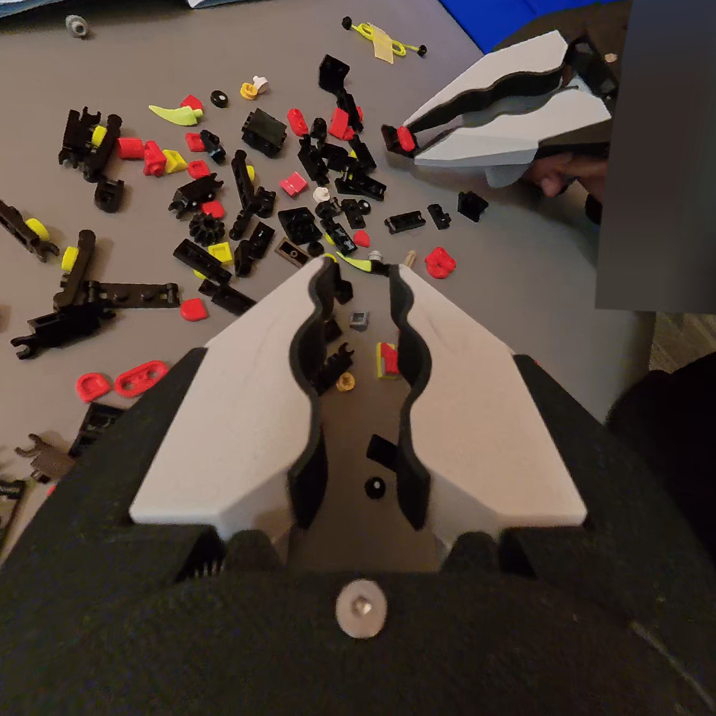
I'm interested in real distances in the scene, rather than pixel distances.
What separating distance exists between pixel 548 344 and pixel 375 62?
0.722ft

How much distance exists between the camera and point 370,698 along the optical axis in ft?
0.156

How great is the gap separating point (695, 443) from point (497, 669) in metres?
0.267

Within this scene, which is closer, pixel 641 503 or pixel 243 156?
pixel 641 503

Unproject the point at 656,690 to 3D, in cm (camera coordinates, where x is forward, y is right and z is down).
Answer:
(4.8, 3.0, 3.3)

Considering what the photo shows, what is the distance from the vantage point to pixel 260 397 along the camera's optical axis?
0.280 feet

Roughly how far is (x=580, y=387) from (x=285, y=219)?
8.17 inches

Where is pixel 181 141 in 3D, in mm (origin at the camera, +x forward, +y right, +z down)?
(182, -77, -95)

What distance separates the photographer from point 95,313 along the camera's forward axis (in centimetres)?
13.9

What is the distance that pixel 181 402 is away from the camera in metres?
0.085

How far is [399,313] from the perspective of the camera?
12.7cm

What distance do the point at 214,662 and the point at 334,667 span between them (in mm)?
13

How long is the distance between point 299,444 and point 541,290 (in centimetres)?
25.8

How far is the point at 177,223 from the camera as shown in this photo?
17.0cm

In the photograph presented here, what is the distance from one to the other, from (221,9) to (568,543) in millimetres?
284

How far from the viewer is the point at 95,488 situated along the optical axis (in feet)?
0.232

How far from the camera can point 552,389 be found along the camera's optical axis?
0.283 feet

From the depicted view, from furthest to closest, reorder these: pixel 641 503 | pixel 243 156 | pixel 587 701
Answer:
pixel 243 156, pixel 641 503, pixel 587 701

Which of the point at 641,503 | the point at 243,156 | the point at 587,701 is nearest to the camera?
the point at 587,701

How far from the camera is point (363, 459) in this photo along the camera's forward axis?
18.1cm

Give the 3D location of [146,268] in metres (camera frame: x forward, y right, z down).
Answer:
(0.159, -0.078, -0.034)
